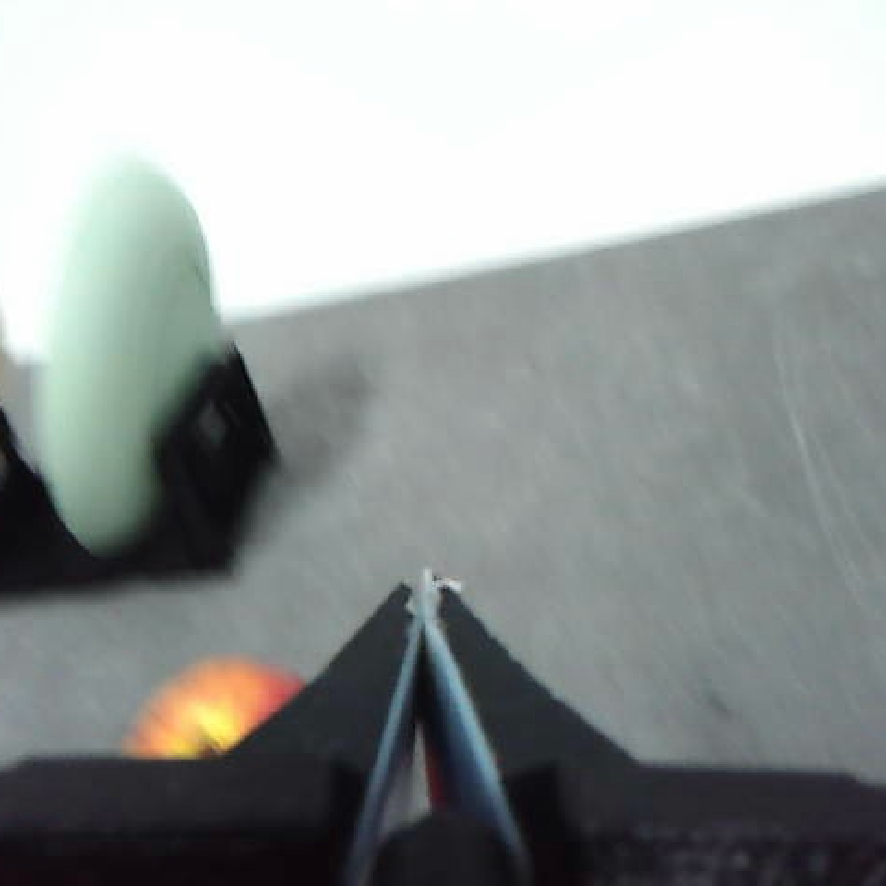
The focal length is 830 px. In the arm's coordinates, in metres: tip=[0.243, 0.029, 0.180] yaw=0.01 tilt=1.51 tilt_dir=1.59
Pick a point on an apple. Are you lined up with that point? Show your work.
Apple: pixel (207, 711)
Where the gripper would land if lowered straight down: below the picture
Gap right in the picture ≈ -0.095 m
Gap up in the picture ≈ 0.098 m
Picture right, in the arm's axes = (cos(yaw), sin(yaw)) = (cos(0.01), sin(0.01)) = (1.000, 0.010)
Picture up, in the arm's axes = (-sin(yaw), cos(yaw)) = (-0.010, 1.000)
Move = gap right × picture right + gap up × picture up = -0.095 × (1.000, 0.010) + 0.098 × (-0.010, 1.000) = (-0.096, 0.097) m
New position = tip + move = (0.243, 0.029) + (-0.096, 0.097) = (0.147, 0.126) m
Length of the move = √((-0.096)² + 0.097²) = 0.136 m
Lined up (within 0.02 m)? 0.136 ≥ 0.02, so no
